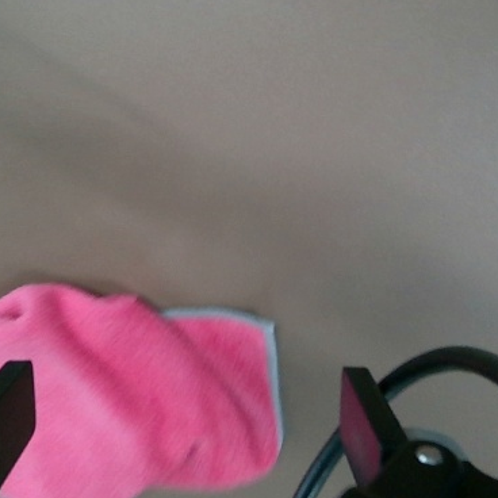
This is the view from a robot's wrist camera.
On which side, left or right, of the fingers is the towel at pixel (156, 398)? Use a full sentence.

For alignment with the towel at pixel (156, 398), the direction of travel is left.

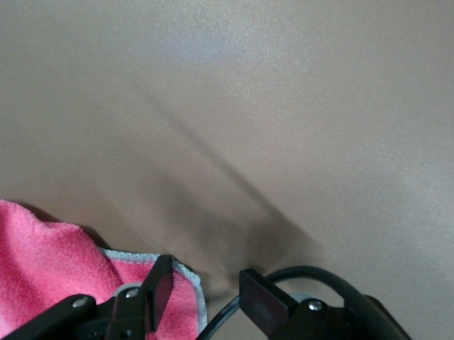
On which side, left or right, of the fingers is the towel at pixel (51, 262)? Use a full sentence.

For alignment with the towel at pixel (51, 262), the direction of travel is left.

